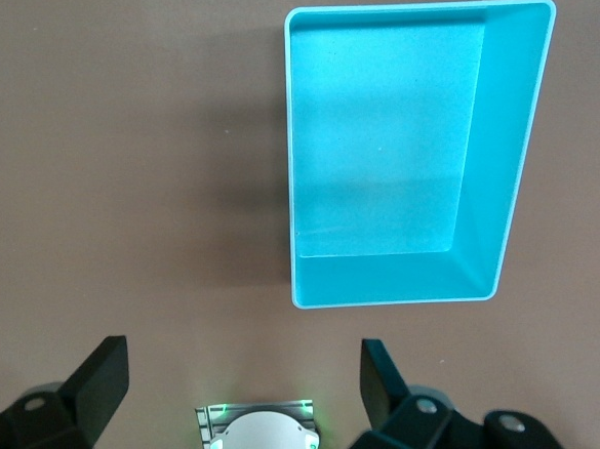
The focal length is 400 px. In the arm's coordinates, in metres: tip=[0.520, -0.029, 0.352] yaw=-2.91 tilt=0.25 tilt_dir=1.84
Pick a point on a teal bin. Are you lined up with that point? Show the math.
Teal bin: at (411, 97)
Where the gripper would land: (259, 152)
Error right in the image ~ 0.183 m
Error up in the image ~ 0.065 m
Image right, in the arm's axes = (cos(yaw), sin(yaw)) = (cos(-2.91), sin(-2.91)) = (-0.973, -0.230)
Image up, in the arm's axes = (-sin(yaw), cos(yaw)) = (0.230, -0.973)
Move = error right * image right + error up * image up = 0.183 * (-0.973, -0.230) + 0.065 * (0.230, -0.973) = (-0.163, -0.105) m
New position = tip + move = (0.520, -0.029) + (-0.163, -0.105) = (0.357, -0.134) m
Distance to move = sqrt((-0.163)**2 + (-0.105)**2) = 0.194 m
Lined up (within 0.02 m)? 0.194 >= 0.02, so no
